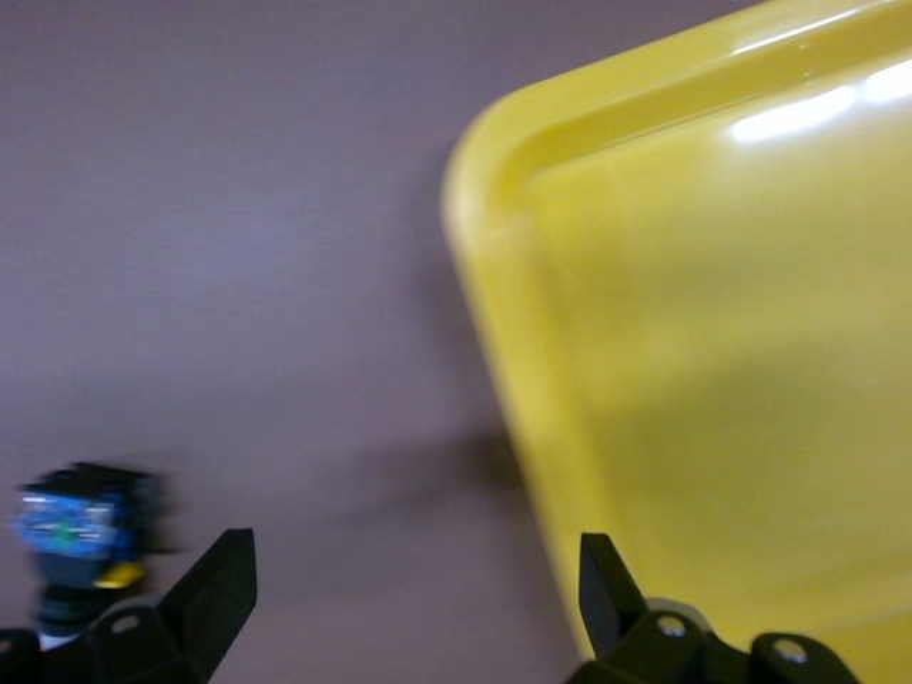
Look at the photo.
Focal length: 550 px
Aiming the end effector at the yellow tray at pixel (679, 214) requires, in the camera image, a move up.
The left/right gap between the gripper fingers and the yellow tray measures 9.4 centimetres right.
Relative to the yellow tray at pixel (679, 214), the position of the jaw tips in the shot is lower.
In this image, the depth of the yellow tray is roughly 20.7 centimetres.
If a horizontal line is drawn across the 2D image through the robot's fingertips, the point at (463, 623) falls below it.
